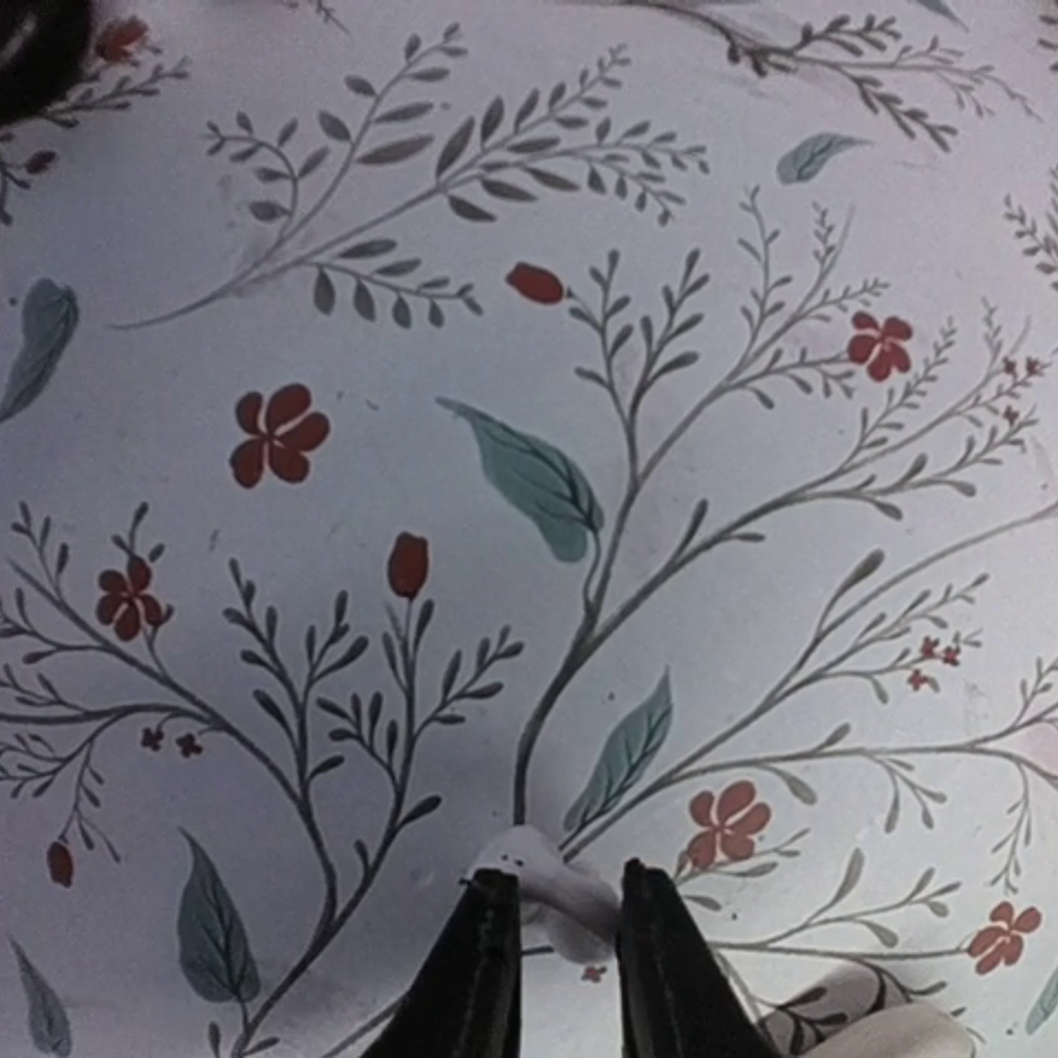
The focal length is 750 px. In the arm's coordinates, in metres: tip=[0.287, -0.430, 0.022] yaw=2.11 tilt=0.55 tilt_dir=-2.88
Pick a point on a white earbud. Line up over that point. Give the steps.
White earbud: at (530, 856)
Spot straight below the gripper: (556, 859)
Error right in the image ≈ -0.004 m
Error up in the image ≈ 0.000 m
Image right, in the arm's axes = (cos(yaw), sin(yaw)) = (cos(2.11), sin(2.11)) = (-0.513, 0.858)
Image up, in the arm's axes = (-sin(yaw), cos(yaw)) = (-0.858, -0.513)
Move = error right · image right + error up · image up = -0.004 · (-0.513, 0.858) + 0.000 · (-0.858, -0.513) = (0.002, -0.003) m
Goal = tip + move = (0.287, -0.430) + (0.002, -0.003) = (0.289, -0.433) m
Distance to move = √(0.002² + (-0.003)²) = 0.004 m
Lined up already (within 0.02 m)? 0.004 < 0.02, so yes
